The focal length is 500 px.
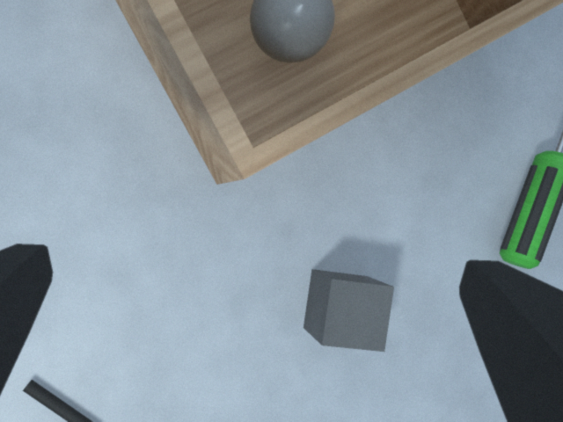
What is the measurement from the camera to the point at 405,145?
27.6 centimetres

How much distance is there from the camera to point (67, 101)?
9.19 inches

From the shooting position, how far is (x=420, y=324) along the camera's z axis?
281 mm

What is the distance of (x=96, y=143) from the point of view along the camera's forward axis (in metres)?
0.237

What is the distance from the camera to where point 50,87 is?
0.760 ft

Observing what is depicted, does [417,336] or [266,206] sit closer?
[266,206]

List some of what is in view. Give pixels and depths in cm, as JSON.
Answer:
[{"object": "ball", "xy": [291, 27], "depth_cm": 21.8}, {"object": "block", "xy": [348, 310], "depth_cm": 23.7}, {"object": "screwdriver", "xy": [542, 195], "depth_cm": 27.4}]

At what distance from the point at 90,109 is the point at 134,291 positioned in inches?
3.63

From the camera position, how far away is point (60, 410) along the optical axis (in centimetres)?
23.1

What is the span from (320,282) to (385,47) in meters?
0.129

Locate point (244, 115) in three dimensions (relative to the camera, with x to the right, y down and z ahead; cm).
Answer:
(-1.9, -4.8, 25.1)

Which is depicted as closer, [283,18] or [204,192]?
[283,18]

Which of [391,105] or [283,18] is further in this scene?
[391,105]

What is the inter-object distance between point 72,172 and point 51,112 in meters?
0.031

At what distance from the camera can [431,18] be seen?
273 mm

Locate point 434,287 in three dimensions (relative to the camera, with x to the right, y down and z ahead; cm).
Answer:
(8.4, 4.2, 28.2)

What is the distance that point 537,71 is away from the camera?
29.3 centimetres

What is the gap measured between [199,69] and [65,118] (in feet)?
0.344
